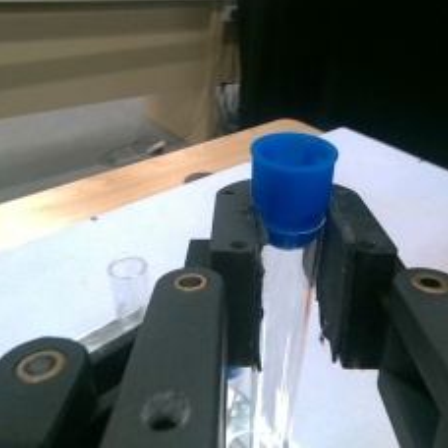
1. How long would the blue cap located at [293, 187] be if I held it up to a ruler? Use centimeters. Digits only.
2.7
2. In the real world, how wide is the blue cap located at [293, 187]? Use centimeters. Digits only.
1.7
